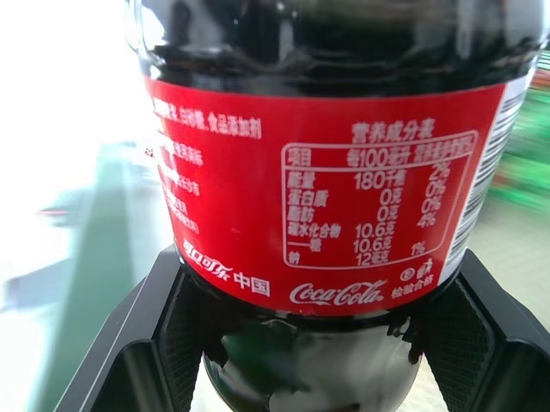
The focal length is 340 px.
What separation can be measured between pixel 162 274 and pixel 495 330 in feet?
0.208

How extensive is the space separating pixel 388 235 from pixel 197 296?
0.131ft

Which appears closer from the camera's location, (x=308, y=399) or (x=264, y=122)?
(x=264, y=122)

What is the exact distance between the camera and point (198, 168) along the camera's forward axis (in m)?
0.054

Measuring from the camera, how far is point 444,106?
0.046m

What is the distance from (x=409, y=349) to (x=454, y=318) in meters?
0.012

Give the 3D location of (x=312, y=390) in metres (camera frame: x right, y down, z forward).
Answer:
(0.008, 0.039, 0.070)

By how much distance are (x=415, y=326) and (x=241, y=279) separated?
0.121ft

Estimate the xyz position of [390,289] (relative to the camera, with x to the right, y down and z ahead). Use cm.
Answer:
(2.0, 1.4, 5.9)

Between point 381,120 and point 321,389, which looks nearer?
point 381,120

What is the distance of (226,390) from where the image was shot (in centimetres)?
8.0

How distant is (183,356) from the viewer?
6.7 cm

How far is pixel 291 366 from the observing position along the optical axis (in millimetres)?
66

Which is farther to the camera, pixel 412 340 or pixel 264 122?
pixel 412 340

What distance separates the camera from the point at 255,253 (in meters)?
0.055

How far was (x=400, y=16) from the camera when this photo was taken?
0.132ft

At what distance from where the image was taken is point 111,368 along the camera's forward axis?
0.055m

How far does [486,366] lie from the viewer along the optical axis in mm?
60

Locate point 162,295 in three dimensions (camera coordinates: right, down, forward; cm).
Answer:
(-2.1, 1.7, 6.5)
